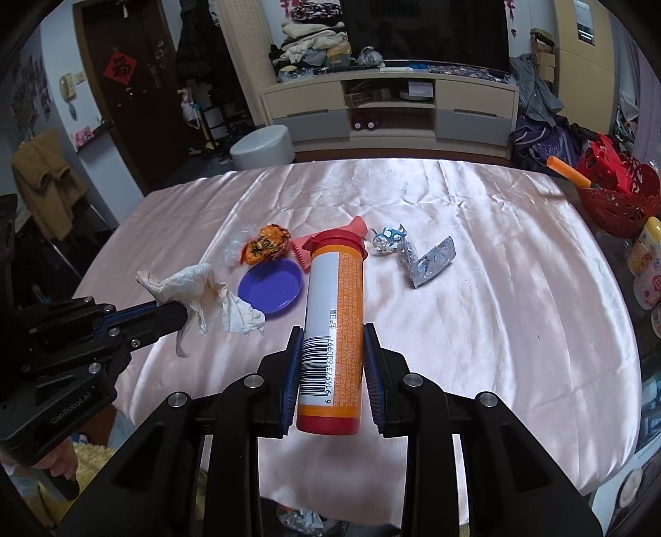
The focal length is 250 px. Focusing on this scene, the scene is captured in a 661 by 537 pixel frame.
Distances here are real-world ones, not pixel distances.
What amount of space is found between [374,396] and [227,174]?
0.588m

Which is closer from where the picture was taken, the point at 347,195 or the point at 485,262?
the point at 485,262

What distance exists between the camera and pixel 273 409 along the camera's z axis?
0.227ft

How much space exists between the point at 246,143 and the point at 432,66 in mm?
1218

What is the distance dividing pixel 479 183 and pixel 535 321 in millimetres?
259

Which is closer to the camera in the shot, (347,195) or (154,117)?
(347,195)

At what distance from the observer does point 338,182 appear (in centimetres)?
41.5

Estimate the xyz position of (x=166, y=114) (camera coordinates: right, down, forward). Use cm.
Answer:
(-147.3, -141.8, 160.8)

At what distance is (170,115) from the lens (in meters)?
1.631

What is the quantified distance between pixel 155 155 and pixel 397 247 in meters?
2.273

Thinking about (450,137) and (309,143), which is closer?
(450,137)

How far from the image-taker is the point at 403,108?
1.364 m

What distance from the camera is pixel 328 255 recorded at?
126 mm

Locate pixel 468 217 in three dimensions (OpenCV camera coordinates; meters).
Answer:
(0.192, -0.075, 0.309)

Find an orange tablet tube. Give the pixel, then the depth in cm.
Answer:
(335, 326), 10.6 cm

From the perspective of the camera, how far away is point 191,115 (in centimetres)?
163.8

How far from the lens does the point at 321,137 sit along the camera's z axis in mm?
1408

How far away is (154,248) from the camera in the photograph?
407 millimetres
